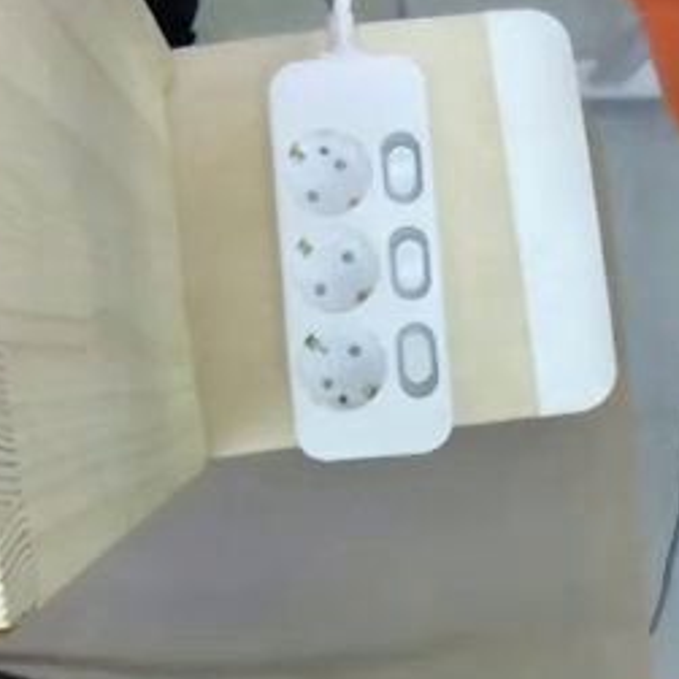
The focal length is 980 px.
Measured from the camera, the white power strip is 40.4cm away.
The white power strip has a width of 6.7cm.
